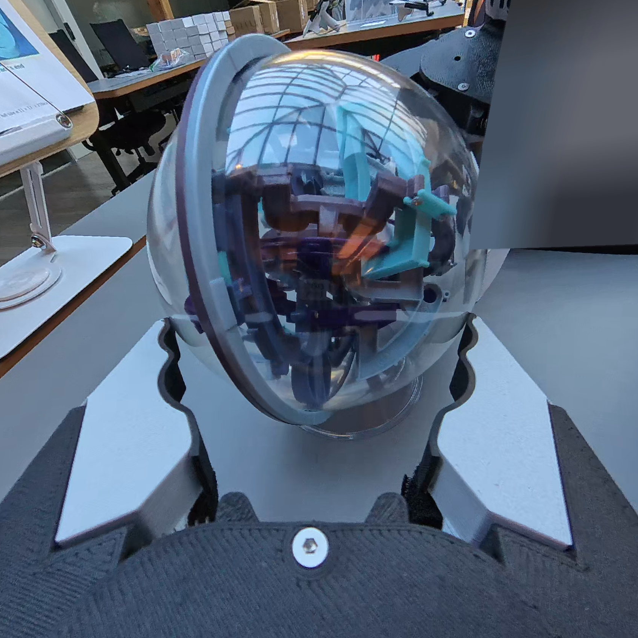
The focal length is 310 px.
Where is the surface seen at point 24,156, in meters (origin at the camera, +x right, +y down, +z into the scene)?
(-0.266, -0.145, 0.286)

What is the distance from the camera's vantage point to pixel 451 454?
67mm

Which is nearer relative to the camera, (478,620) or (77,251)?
(478,620)

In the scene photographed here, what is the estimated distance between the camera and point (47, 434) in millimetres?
219

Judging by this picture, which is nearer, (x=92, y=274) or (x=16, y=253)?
(x=92, y=274)

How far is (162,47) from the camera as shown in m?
2.620

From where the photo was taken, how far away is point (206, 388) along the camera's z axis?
231 mm

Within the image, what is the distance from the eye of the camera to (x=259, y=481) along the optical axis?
0.581 feet

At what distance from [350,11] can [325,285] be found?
2.107 meters

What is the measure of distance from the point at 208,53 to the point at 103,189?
1540 mm

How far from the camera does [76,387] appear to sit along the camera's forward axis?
0.248 m

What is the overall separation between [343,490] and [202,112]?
180mm

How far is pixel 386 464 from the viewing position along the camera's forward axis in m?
0.175

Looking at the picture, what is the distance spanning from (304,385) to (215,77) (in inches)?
3.84

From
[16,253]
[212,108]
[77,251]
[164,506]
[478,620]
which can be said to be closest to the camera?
[478,620]

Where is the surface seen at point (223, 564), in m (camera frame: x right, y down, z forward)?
(-0.015, 0.039, 0.046)

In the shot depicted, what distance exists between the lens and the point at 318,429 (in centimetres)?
19.2
